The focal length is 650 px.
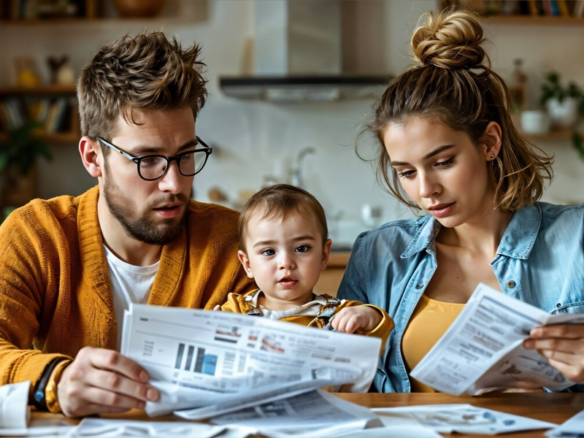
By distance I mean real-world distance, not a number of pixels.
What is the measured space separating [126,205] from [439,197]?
77cm

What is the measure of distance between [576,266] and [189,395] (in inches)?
38.8

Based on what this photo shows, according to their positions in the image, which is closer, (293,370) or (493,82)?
(293,370)

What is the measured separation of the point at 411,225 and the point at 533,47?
11.8 ft

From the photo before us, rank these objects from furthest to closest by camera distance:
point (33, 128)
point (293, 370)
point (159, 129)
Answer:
1. point (33, 128)
2. point (159, 129)
3. point (293, 370)

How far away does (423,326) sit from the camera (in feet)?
5.31

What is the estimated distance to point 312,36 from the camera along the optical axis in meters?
4.56

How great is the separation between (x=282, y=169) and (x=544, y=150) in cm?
198

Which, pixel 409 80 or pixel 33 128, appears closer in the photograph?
pixel 409 80

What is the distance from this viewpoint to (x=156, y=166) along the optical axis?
158 cm

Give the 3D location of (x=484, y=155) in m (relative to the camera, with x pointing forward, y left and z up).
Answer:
(1.65, -0.49, 0.16)

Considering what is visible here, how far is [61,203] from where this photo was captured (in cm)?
175

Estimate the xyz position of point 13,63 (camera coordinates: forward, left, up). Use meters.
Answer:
(4.67, 2.01, 1.12)

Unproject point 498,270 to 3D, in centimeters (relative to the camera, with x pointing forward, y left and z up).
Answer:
(164, -52, -13)

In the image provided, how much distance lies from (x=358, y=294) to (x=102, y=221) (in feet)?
2.34

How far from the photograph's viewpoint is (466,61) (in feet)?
5.44

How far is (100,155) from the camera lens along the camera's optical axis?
1.71 m

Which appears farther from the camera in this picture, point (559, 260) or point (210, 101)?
point (210, 101)

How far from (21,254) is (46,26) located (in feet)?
12.0

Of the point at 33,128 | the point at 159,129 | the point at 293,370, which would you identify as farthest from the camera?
the point at 33,128

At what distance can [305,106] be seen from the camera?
4.81 metres

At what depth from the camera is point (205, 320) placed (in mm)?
1078

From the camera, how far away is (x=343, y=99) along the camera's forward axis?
4.79 metres
